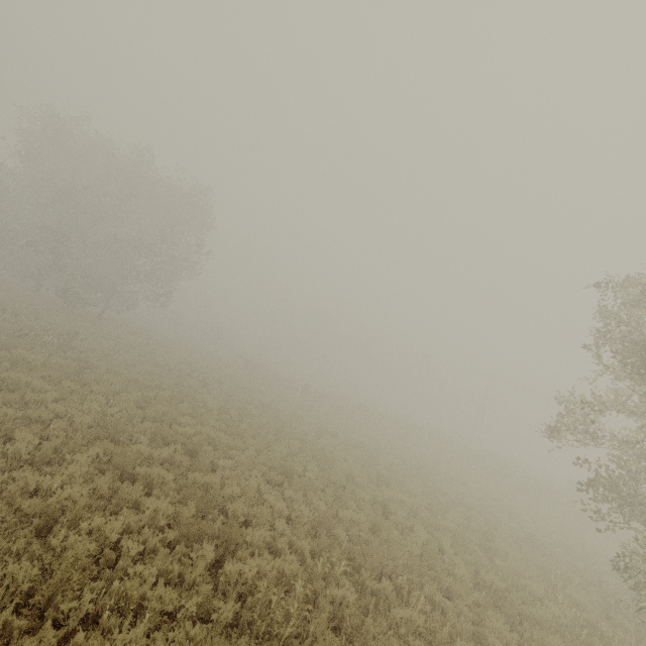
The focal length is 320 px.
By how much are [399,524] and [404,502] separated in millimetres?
2696

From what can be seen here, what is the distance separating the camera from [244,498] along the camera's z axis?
8789 mm

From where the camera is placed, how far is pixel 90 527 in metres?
5.65

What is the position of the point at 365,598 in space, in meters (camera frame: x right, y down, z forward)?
(0.97, 6.19, 7.27)

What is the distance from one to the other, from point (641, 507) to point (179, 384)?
2090 centimetres

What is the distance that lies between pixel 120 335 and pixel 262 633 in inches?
1067

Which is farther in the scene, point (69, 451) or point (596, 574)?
point (596, 574)

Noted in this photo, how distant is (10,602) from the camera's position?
4422 mm

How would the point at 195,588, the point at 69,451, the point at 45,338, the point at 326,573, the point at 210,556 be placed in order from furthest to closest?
the point at 45,338
the point at 69,451
the point at 326,573
the point at 210,556
the point at 195,588

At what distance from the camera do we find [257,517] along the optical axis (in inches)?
328

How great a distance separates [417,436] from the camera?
3447 centimetres

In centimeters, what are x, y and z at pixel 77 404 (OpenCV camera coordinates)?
(-832, 275, 1094)

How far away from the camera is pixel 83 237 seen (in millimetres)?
28750

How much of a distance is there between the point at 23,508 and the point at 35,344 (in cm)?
1415

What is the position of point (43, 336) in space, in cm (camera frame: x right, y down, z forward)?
(-1461, 71, 1691)

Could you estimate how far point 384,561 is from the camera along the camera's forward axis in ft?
26.5

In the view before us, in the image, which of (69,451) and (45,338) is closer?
(69,451)

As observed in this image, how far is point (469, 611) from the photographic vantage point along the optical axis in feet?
27.3

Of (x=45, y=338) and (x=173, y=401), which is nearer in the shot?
(x=173, y=401)

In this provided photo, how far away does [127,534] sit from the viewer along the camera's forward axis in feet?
19.0

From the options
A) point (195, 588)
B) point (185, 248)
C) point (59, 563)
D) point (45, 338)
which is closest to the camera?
point (59, 563)

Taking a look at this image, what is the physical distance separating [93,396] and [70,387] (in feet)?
5.26
